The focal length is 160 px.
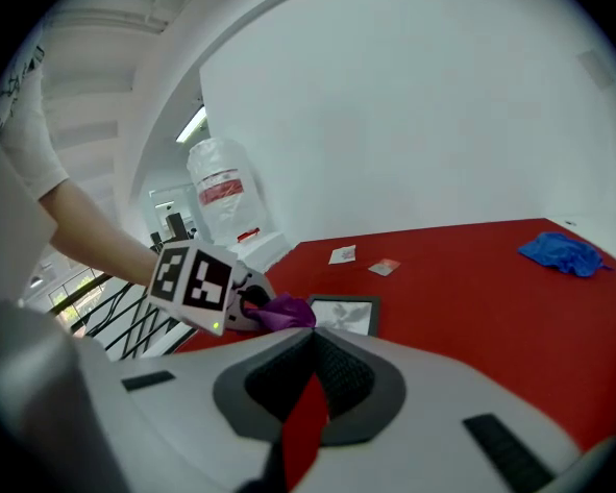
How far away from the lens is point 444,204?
1.559 feet

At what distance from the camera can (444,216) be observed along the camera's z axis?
48.9 cm

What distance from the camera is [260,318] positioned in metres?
0.23

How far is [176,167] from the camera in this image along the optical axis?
2989 mm

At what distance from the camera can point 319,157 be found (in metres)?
0.61

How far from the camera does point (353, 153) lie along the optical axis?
54.8cm

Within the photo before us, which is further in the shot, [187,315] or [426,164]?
[426,164]

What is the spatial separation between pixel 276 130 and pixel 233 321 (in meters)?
0.77

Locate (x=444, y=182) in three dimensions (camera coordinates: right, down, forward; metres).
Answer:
(0.499, -0.237, 0.448)

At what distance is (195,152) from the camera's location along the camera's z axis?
19.85 inches

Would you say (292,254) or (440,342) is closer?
(440,342)

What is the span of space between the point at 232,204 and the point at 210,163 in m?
0.19

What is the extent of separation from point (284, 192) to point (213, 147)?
14.44 inches

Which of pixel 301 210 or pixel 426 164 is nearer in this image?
pixel 426 164

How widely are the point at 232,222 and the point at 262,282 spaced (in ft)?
1.47

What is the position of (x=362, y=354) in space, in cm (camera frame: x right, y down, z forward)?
(2.7, 5.3, 6.6)

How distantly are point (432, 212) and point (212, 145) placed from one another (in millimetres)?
900

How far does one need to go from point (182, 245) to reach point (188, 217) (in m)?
4.78

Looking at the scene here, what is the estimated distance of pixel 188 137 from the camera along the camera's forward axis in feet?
7.50

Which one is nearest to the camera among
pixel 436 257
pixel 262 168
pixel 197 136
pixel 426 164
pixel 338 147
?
pixel 436 257

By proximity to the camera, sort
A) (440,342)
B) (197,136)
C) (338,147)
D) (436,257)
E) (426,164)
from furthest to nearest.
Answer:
(197,136)
(338,147)
(426,164)
(436,257)
(440,342)

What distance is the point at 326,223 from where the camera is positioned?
28.00 inches

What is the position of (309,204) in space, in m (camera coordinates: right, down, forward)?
(0.005, -0.192, 0.709)
